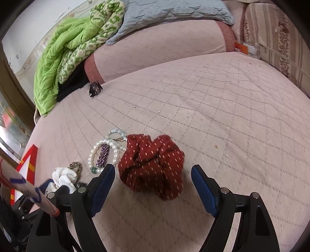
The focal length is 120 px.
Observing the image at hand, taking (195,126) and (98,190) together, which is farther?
(195,126)

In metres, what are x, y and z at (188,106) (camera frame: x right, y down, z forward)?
(0.069, -0.053, 0.219)

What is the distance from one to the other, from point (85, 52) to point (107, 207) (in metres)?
0.632

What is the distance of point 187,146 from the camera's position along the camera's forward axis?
167 millimetres

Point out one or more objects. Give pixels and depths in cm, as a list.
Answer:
- red dotted scrunchie [153,164]: 13.3 cm

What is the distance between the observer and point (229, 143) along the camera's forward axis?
0.147 meters

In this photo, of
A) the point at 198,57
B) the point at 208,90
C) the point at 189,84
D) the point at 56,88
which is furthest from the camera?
the point at 56,88

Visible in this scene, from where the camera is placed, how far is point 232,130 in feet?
0.514

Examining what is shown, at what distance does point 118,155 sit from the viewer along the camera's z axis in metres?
0.192

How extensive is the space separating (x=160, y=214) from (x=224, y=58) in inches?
20.36

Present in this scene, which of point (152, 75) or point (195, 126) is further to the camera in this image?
point (152, 75)

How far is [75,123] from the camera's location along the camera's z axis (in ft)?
1.043

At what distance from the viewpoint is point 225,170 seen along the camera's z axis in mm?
127

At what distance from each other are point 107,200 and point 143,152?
0.092 metres

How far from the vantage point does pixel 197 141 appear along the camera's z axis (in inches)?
6.58

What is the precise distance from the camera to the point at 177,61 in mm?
395

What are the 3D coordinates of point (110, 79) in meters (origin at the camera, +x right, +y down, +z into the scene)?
(-0.203, -0.258, 0.504)

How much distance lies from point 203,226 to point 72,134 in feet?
1.158
